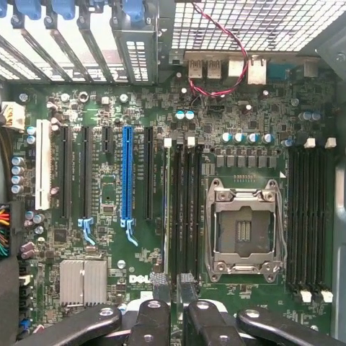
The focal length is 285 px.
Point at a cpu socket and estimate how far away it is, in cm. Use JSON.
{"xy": [244, 226], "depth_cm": 28.0}
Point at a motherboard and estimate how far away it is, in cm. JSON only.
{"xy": [109, 187], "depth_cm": 28.2}
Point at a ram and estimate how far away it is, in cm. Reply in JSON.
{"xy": [167, 208], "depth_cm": 27.3}
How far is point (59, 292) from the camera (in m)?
0.282
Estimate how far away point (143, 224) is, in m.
0.282
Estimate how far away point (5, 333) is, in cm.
23.7
